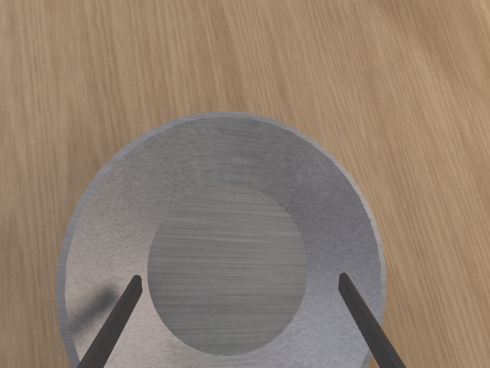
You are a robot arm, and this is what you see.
How far are the tips of the gripper jaws from the plate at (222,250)? (in centimeters)
Answer: 2.7cm
Measure how far the spot at (392,4) is from the gripper's fingertips. (in centimeters)
Answer: 23.2cm
Which way and how far, on each of its three axes, should the hand travel to reach the spot at (132,217)? (in centimeters)
Answer: 4.8cm left / 2.3cm up / 1.6cm forward
Which way to the spot at (384,186) from the tool tip, left or right?
Answer: Right
How far must you still advance to be level with the spot at (384,186)? (in centimeters)
Answer: 7.0cm
